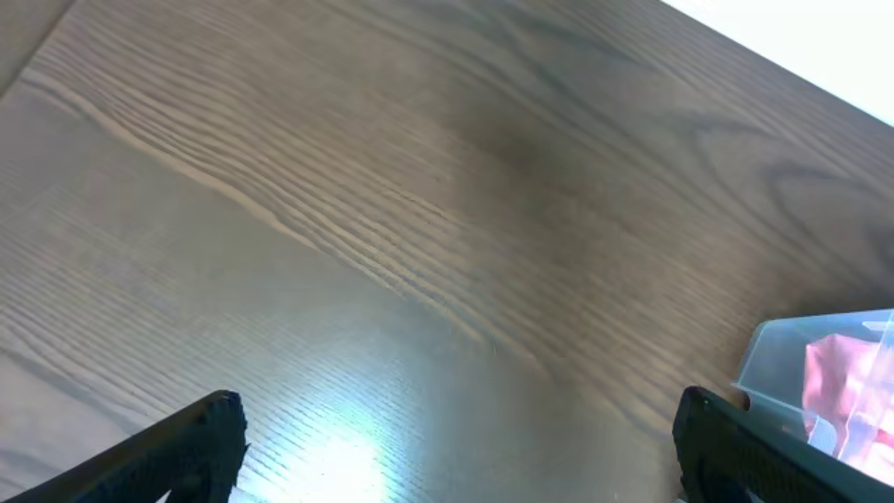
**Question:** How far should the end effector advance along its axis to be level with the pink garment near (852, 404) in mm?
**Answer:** 161 millimetres in the pointing direction.

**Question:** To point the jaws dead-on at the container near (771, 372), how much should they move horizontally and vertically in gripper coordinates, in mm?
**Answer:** It's 264 millimetres to the right and 176 millimetres down.

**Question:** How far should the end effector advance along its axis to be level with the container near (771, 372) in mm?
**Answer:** 215 millimetres in the pointing direction.

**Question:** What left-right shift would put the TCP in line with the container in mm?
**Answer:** Looks like 264 millimetres to the right.

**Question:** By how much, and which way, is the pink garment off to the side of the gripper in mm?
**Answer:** Probably 278 millimetres to the right.

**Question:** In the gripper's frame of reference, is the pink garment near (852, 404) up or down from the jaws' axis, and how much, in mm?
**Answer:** The gripper should go 157 millimetres down.

